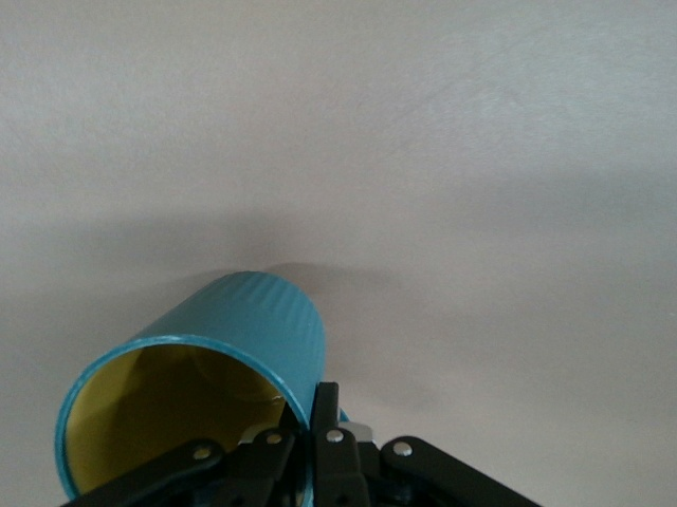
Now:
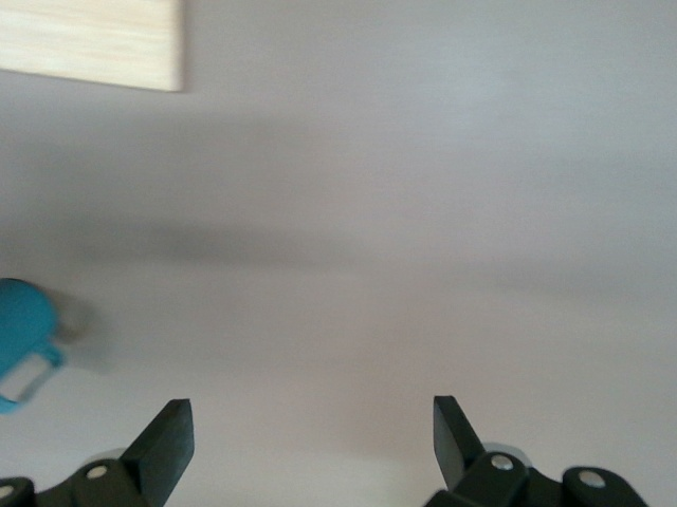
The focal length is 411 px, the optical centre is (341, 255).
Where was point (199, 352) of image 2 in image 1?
[518, 370]
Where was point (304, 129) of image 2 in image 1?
out of view
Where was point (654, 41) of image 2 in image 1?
out of view
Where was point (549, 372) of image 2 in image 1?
out of view
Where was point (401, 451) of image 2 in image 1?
out of view
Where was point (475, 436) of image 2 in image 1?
on the gripper
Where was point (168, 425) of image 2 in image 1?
on the gripper
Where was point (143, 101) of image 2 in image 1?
out of view
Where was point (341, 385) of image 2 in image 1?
out of view
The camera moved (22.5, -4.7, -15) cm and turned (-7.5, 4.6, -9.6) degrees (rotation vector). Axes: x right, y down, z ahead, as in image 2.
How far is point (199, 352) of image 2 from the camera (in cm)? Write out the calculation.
Match in image 1: (518, 370)
Lens distortion: small
With the camera's turn undone = (518, 370) rotated by (7.5, -4.6, 9.6) degrees = (460, 335)
Shift in x = 460 − 199 = 261 px
Pixels from centre = 460 − 341 = 119 px
Depth = (focal length × move right − pixels from centre × move ahead) ÷ shift = (411 × 22.5 − 119 × (-15)) ÷ 261 = (9247.5 − (-1785)) ÷ 261 = 11032.5 ÷ 261 = 42.3 cm
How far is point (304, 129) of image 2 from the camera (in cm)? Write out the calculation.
Match in image 1: out of view, so can't triangulate
Estimated depth ≈ 34.8 cm
